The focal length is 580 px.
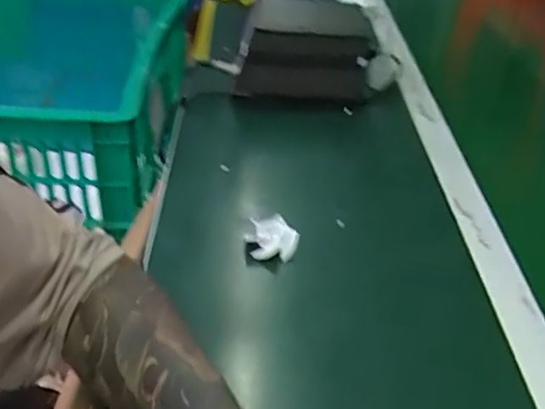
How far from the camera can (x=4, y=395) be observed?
0.76 meters

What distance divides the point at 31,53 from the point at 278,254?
20.26 inches

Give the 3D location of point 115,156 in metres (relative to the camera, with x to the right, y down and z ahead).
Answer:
(-0.169, -0.052, 0.626)

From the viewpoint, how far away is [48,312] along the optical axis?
0.37 metres

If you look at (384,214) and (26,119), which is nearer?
(26,119)

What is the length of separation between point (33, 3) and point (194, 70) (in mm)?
232

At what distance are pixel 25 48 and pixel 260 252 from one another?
1.660ft

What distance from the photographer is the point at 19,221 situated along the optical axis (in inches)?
13.52

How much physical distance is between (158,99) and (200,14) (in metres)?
0.23

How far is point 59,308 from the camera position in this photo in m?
0.37

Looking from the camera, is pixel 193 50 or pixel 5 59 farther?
pixel 193 50

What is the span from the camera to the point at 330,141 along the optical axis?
0.78 meters

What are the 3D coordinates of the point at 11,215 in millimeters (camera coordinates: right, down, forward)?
(-154, 7, 341)

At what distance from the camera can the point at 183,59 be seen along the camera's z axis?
856mm

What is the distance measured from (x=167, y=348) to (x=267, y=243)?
202 millimetres

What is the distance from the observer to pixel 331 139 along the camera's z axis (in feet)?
2.56

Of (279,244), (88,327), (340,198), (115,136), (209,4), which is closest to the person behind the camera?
(88,327)

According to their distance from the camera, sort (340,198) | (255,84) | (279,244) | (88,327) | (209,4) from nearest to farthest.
(88,327), (279,244), (255,84), (340,198), (209,4)

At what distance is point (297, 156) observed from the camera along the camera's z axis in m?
0.83

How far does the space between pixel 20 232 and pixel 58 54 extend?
527mm

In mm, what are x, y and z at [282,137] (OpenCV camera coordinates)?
(14, -92, 803)

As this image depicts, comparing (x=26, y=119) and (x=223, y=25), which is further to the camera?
(x=223, y=25)

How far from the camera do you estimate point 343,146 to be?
30.91 inches
